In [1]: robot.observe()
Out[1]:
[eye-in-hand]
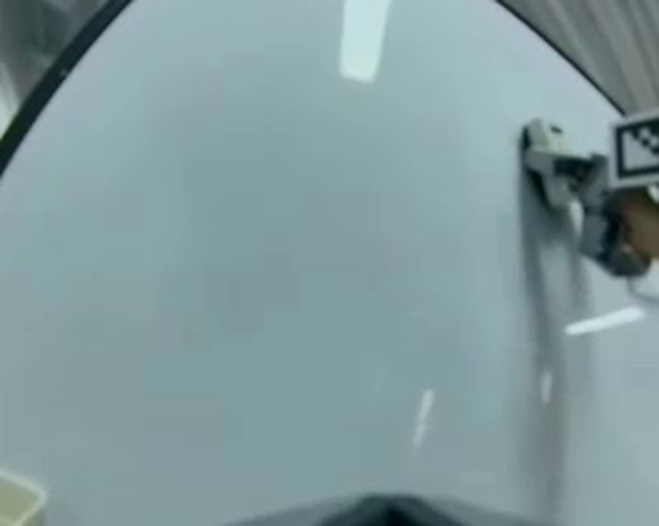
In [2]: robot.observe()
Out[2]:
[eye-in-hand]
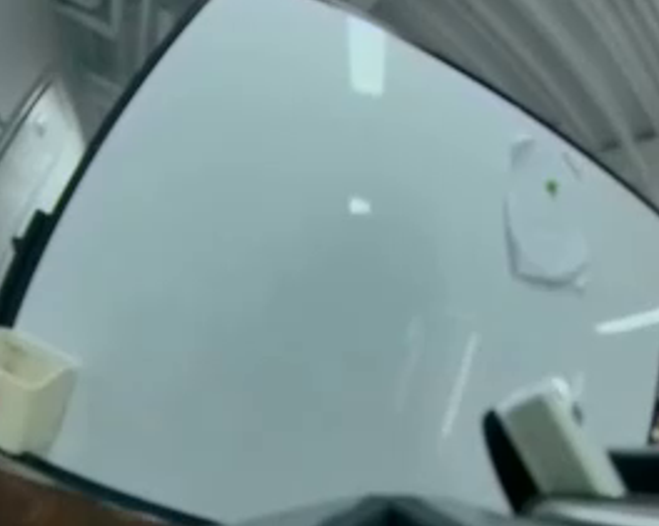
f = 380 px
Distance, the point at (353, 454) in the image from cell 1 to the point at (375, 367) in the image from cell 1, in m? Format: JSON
{"result_m": 0.082}
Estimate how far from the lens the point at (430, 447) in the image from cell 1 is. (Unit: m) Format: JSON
{"result_m": 0.330}
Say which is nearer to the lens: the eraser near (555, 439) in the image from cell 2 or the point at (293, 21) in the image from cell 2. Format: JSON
{"result": "eraser near (555, 439) in the image from cell 2"}
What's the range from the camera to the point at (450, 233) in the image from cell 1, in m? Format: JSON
{"result_m": 0.398}
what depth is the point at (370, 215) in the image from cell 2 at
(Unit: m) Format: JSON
{"result_m": 0.606}
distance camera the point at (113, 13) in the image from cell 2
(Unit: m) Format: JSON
{"result_m": 2.025}
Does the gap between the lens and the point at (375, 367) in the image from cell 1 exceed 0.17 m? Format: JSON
{"result": true}
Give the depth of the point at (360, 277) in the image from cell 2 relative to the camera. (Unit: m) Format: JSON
{"result_m": 0.578}
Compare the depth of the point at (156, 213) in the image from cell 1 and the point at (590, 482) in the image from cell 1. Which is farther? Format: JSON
{"result": "point at (590, 482) in the image from cell 1"}
